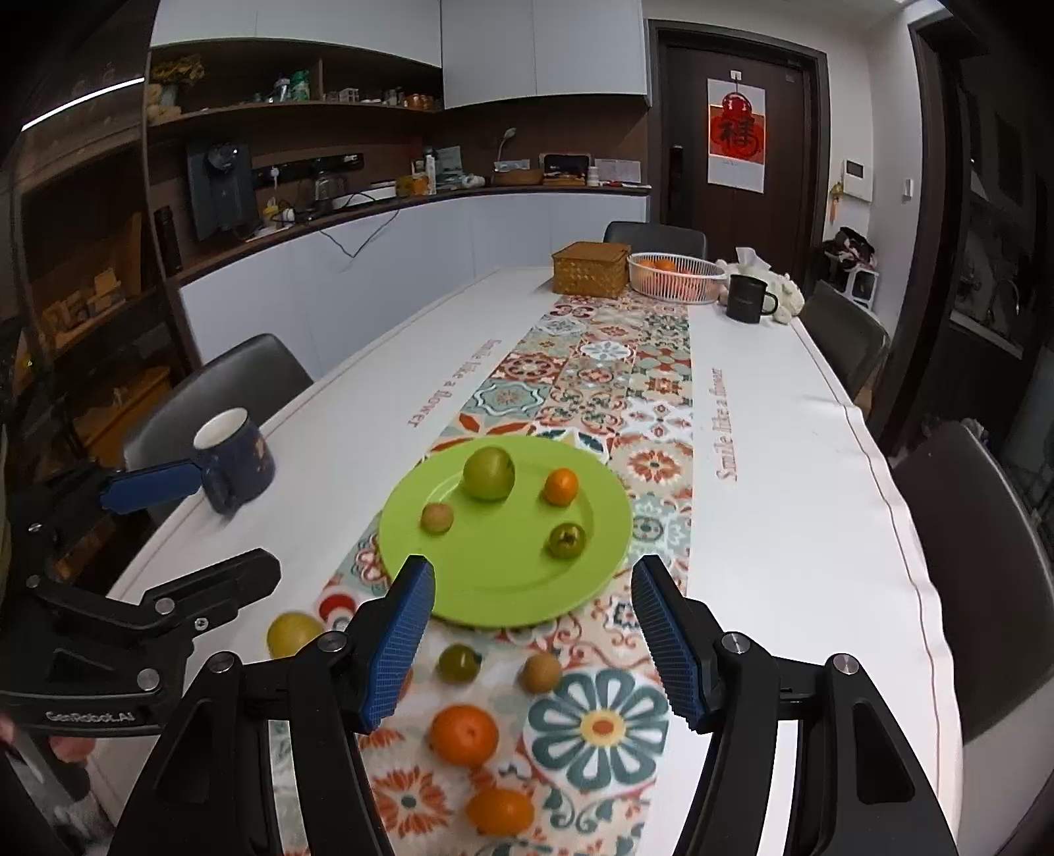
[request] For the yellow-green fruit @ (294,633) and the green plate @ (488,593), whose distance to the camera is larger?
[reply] green plate
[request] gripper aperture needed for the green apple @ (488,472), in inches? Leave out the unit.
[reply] 1.8
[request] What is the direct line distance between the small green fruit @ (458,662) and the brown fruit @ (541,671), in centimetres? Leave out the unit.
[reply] 5.3
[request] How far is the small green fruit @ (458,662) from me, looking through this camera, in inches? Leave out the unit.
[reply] 9.3
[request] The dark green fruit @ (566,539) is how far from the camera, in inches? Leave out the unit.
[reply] 12.3
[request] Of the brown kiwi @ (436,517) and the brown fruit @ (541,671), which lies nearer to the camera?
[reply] brown fruit
